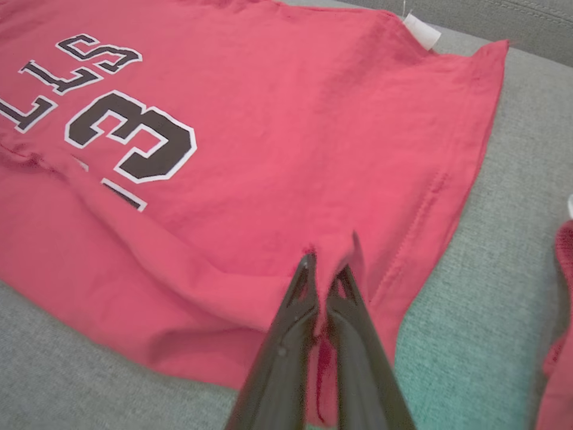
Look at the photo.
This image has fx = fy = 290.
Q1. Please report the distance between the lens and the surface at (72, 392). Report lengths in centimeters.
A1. 12.7 centimeters

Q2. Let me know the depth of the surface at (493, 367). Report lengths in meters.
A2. 0.107 meters

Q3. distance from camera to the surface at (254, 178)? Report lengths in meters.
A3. 0.155 meters

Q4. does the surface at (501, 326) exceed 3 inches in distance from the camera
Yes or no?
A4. yes

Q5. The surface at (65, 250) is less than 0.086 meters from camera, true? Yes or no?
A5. no

